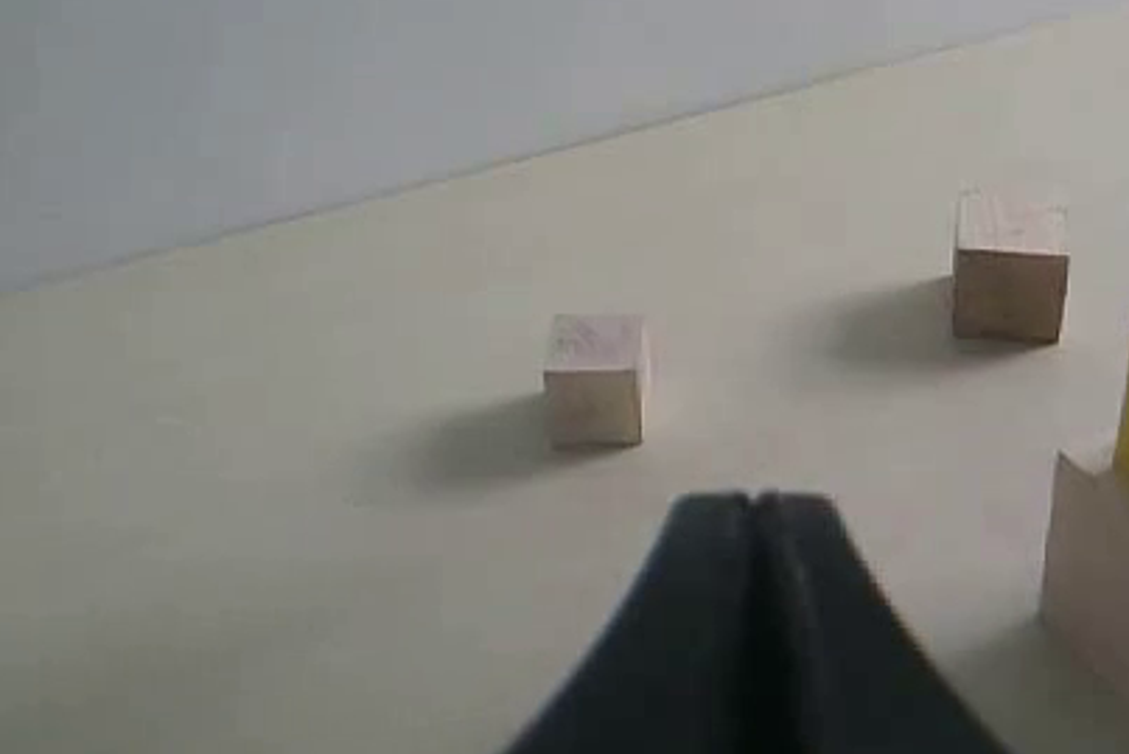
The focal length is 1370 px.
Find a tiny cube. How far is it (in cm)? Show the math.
Location: (598, 360)
Opposite edges: (596, 315), (596, 444)
Size in the image = 444 - 315 = 129 px
Real size ≈ 5.4 cm
Depth = focal length * real size / size in the image = 1370 * 5.4 / 129 = 57.3 cm
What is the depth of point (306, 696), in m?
0.479
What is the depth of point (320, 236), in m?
0.719
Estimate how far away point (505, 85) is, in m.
0.750
